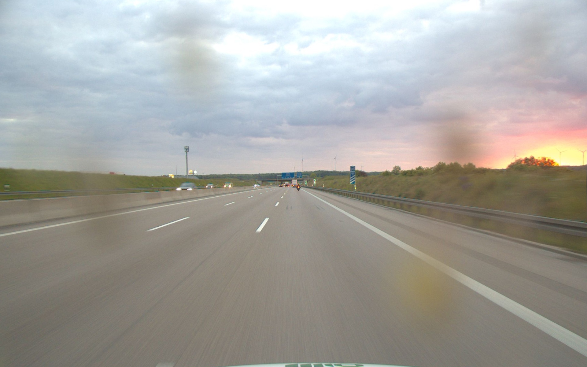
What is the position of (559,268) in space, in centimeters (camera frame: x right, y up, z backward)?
(466, -150, -882)

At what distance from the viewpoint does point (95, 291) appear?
687cm

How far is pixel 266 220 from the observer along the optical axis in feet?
65.3

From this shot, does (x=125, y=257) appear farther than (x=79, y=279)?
Yes

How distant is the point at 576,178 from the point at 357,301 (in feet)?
50.3

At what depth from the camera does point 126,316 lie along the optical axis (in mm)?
5536

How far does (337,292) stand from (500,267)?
147 inches

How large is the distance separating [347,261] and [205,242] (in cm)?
435

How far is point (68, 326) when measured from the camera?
205 inches

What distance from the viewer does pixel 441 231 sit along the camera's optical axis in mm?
15382

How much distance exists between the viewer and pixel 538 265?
9.21 meters

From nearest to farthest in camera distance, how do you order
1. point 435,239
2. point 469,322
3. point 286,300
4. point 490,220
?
1. point 469,322
2. point 286,300
3. point 435,239
4. point 490,220

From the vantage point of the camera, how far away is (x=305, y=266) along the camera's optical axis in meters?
8.89

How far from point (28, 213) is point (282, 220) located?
924 centimetres

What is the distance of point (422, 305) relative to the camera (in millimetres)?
6141

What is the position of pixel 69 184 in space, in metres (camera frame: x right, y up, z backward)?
(-33.25, -0.52, -71.84)

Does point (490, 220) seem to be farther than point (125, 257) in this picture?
Yes

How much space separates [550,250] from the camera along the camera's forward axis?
10798 millimetres

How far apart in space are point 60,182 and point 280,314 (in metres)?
72.6

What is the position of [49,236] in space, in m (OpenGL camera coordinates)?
(-6.88, -1.48, -13.63)

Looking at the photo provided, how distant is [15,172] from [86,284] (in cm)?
6352

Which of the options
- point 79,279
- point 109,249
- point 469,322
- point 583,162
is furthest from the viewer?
point 583,162

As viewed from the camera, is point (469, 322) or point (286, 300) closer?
point (469, 322)
